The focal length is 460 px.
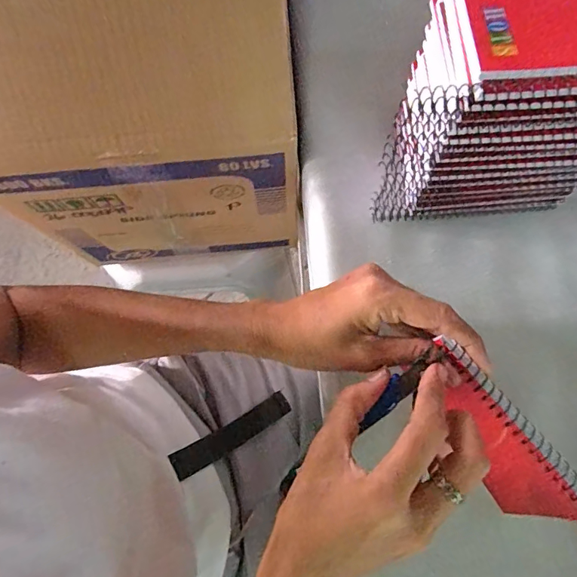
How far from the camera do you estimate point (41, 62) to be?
32.6 cm

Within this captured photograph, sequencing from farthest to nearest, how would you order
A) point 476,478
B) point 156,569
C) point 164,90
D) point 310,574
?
point 164,90, point 156,569, point 310,574, point 476,478

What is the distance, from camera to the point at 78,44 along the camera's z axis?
0.322 m

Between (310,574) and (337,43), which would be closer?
(310,574)

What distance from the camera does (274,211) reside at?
49.2 centimetres

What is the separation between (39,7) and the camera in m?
0.308

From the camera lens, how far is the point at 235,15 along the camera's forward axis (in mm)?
318

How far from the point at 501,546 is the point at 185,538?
0.735ft

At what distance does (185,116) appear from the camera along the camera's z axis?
348mm

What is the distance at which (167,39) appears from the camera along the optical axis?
326mm

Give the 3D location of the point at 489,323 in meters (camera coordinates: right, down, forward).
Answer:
(0.160, 0.026, 0.359)

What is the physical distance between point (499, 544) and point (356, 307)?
202 millimetres

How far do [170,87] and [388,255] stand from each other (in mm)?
215

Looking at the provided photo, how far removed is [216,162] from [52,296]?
0.164 metres

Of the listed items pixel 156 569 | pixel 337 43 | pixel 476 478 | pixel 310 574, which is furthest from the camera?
pixel 337 43

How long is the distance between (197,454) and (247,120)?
29.7cm

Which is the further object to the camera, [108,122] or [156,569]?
[108,122]

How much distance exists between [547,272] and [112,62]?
38.0cm

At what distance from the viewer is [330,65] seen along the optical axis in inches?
16.44

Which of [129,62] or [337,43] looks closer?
[129,62]

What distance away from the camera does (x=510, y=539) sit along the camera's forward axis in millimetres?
322

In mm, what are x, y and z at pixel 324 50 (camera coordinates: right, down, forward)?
(35, -230, 423)

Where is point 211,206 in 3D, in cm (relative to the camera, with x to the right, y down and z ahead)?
(-7.8, -8.6, 46.1)
